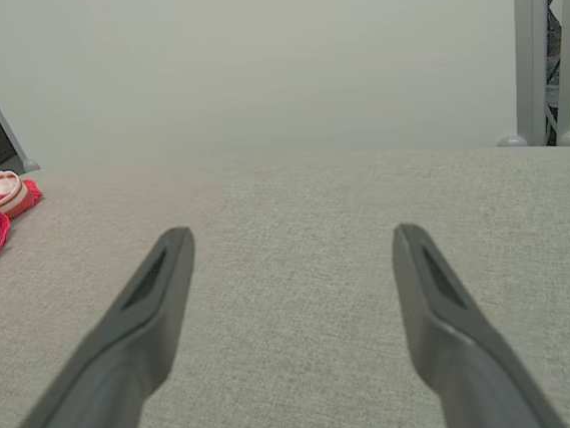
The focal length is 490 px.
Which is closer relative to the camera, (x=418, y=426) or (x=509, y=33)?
(x=418, y=426)

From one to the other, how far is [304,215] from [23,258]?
220mm

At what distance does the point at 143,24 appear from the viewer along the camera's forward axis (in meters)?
0.726

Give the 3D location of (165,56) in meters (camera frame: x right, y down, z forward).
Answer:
(-0.186, -0.243, 0.745)

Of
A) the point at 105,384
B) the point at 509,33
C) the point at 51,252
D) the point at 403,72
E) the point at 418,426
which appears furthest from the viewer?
the point at 403,72

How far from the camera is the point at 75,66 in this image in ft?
2.705

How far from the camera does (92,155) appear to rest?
0.936 meters

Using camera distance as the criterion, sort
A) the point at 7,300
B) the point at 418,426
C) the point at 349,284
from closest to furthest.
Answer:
the point at 418,426 → the point at 349,284 → the point at 7,300

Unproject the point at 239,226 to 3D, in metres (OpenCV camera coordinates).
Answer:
(-0.031, 0.008, 0.338)

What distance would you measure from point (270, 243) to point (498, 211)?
0.135 meters

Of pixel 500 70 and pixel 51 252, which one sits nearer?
pixel 51 252

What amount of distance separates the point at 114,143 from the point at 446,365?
89.4 cm

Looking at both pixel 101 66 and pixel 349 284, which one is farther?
pixel 101 66

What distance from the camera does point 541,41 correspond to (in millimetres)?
544

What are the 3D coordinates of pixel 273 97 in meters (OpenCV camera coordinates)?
(-0.017, -0.170, 0.713)

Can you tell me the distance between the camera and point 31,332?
29.6 cm

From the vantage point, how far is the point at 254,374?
22.5cm

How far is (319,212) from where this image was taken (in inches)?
12.94

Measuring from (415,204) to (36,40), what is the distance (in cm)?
78.4

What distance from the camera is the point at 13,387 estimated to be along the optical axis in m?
0.262

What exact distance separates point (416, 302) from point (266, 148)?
2.262 ft

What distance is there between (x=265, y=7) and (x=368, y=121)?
20.8 centimetres

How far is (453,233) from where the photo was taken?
27.7 cm
